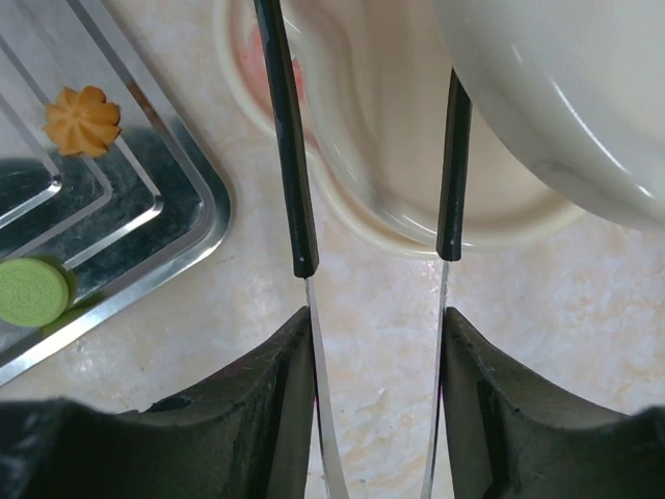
**Question:** If you faced the camera, which of your ears, left or right, would be nearer to the metal tray located at (122, 215)?
**Answer:** right

**Question:** Scanning sideways across the image, starting from which edge, right or left, would the metal tray located at (122, 215) turn up later?
**Answer:** right

